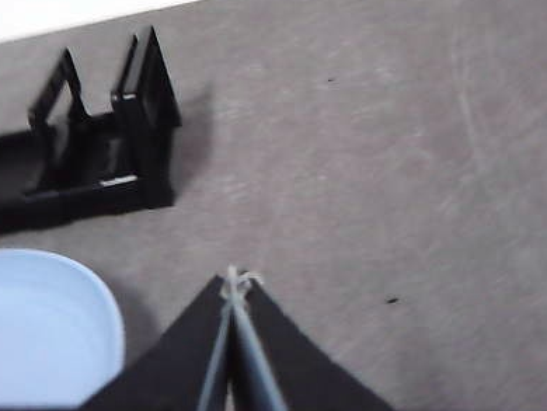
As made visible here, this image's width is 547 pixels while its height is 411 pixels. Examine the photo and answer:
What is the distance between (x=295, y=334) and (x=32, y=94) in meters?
0.555

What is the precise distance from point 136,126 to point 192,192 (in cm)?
6.0

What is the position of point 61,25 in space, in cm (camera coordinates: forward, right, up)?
(74.6, -25.8, 21.8)

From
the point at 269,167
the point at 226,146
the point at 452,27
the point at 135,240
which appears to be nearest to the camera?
the point at 135,240

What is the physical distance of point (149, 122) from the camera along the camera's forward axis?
375 mm

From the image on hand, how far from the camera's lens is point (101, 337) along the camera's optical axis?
0.306m

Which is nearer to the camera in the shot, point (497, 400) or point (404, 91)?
point (497, 400)

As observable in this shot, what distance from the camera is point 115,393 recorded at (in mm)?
84

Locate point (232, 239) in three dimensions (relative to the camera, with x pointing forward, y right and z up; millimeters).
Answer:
(356, -23, -19)

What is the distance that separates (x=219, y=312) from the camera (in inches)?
4.33

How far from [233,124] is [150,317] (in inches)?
7.54

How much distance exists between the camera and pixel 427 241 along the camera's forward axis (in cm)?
32.4

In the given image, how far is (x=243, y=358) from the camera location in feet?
0.359

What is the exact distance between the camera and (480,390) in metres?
0.252

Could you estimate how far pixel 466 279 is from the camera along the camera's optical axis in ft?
0.980

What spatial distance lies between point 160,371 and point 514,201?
285mm

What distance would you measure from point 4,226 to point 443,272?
0.269 m

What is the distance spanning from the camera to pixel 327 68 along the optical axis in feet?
1.689

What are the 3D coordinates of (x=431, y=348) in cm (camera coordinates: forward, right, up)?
(27.1, 6.5, -5.9)

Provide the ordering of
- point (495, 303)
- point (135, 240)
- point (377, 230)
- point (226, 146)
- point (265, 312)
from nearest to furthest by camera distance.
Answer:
1. point (265, 312)
2. point (495, 303)
3. point (377, 230)
4. point (135, 240)
5. point (226, 146)

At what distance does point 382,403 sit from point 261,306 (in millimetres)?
33

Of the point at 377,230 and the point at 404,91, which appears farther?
the point at 404,91

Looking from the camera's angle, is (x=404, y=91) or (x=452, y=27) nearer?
(x=404, y=91)
